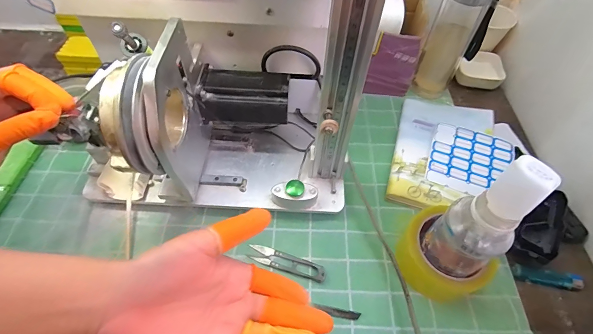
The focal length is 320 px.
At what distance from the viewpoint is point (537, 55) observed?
20.75 inches

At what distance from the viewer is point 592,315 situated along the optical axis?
37.3cm

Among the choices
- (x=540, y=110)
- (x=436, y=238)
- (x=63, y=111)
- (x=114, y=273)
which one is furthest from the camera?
(x=540, y=110)

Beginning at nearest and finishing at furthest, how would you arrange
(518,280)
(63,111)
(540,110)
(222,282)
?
1. (222,282)
2. (63,111)
3. (518,280)
4. (540,110)

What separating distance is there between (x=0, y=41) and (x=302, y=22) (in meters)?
0.640

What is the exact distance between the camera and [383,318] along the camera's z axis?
0.366 m

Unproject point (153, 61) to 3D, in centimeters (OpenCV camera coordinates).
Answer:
(-12.6, -9.4, 28.5)

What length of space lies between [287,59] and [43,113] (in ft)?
0.908

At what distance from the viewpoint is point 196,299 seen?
20.6 centimetres

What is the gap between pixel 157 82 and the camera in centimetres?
28.5

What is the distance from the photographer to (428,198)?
0.439 metres

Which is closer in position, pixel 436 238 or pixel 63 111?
pixel 63 111

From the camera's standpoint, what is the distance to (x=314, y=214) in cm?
43.7

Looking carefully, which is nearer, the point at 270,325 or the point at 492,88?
the point at 270,325

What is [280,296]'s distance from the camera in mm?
240

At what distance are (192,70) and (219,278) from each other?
0.834 ft

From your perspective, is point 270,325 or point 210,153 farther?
point 210,153

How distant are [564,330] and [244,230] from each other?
1.292 ft

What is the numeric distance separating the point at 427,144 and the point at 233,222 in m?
0.372

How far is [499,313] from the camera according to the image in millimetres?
371

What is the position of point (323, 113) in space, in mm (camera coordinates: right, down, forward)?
(29, -57, 343)

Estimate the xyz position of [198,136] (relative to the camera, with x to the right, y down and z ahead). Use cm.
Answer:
(-12.7, -3.9, 41.7)

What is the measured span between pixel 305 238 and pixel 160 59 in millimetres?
266
